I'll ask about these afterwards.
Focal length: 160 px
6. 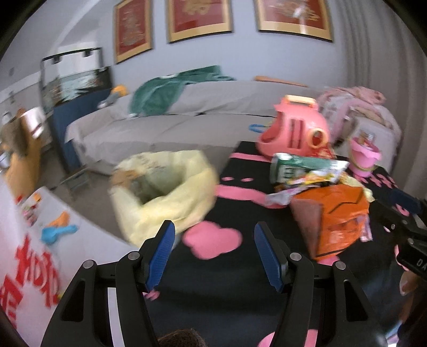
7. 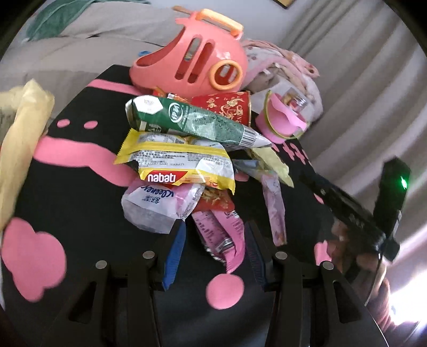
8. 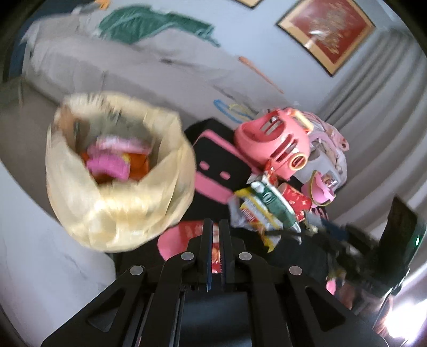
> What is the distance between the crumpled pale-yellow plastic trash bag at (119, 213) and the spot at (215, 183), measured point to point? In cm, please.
17.0cm
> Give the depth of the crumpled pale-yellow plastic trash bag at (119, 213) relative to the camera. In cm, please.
15.2cm
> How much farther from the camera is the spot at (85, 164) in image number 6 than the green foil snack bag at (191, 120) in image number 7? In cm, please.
105.4cm
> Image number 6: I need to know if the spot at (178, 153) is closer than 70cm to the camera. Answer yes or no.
yes
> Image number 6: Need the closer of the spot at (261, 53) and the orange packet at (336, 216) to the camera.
the orange packet at (336, 216)
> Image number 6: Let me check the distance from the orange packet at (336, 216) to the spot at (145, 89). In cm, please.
179.2cm
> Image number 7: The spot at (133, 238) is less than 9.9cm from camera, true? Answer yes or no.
no
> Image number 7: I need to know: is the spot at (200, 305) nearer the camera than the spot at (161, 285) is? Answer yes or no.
no
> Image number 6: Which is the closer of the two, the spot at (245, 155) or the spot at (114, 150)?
the spot at (245, 155)
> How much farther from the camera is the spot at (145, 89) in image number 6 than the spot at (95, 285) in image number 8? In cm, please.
122.9cm
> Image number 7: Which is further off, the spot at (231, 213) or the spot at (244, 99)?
the spot at (244, 99)
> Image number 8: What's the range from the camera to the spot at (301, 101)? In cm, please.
121.8cm
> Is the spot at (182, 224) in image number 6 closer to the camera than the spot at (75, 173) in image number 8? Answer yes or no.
no
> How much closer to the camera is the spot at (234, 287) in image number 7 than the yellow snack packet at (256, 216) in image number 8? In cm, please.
10.1cm
